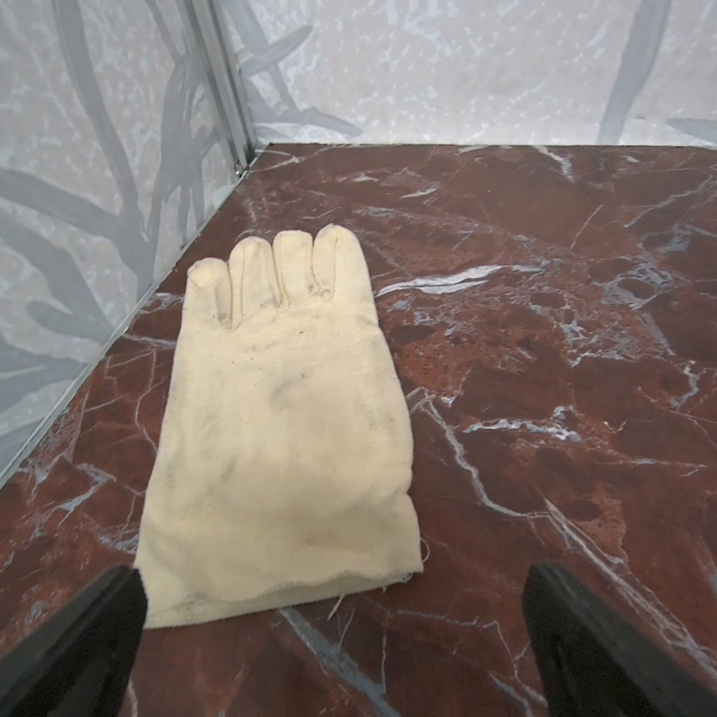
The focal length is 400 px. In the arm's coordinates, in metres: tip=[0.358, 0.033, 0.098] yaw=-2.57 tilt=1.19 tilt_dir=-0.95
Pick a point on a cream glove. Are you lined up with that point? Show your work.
Cream glove: at (277, 403)
Going straight down, the gripper lands at: (362, 645)
Error right in the picture ~ -0.041 m
Error up in the picture ~ 0.108 m
Picture right, in the arm's axes = (cos(yaw), sin(yaw)) = (cos(-2.57), sin(-2.57)) = (-0.841, -0.541)
Picture up, in the arm's axes = (-sin(yaw), cos(yaw)) = (0.541, -0.841)
Move = error right * picture right + error up * picture up = -0.041 * (-0.841, -0.541) + 0.108 * (0.541, -0.841) = (0.093, -0.069) m
Goal = tip + move = (0.358, 0.033) + (0.093, -0.069) = (0.451, -0.036) m
Distance to move = sqrt(0.093**2 + (-0.069)**2) = 0.116 m
Lined up (within 0.02 m)? 0.116 >= 0.02, so no
